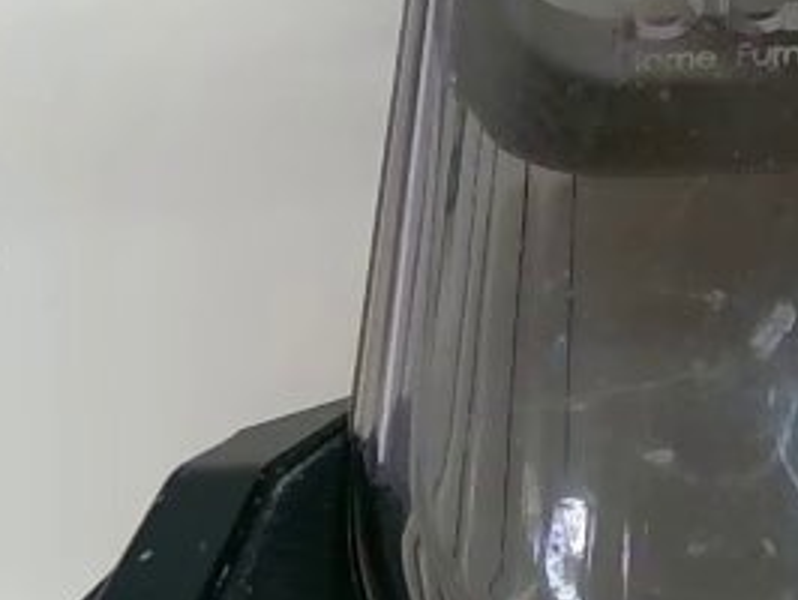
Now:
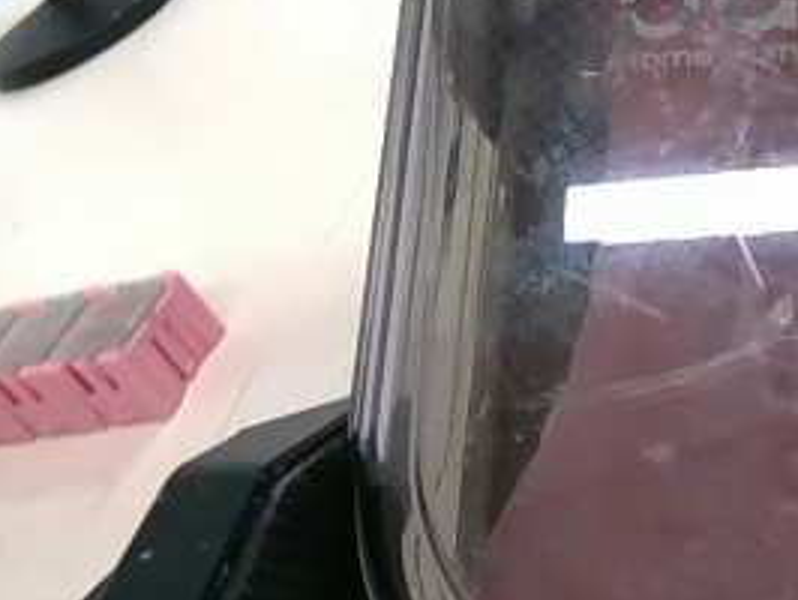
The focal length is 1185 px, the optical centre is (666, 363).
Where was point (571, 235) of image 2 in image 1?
moved
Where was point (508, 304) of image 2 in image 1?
moved
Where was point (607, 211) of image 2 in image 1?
moved
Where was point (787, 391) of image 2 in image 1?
moved
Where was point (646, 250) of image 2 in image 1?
moved
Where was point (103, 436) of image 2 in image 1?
out of view
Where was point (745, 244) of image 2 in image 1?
moved
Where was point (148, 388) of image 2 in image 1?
out of view
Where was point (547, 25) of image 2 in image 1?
moved
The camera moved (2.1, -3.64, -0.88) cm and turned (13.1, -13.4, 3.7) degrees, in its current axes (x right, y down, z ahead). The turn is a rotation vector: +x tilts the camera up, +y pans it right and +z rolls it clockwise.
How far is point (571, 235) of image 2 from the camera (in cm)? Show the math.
Match in image 1: it moved, so can't triangulate
Depth ≈ 9.1 cm
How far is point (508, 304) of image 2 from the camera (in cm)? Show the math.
Match in image 1: it moved, so can't triangulate
Depth ≈ 9.1 cm
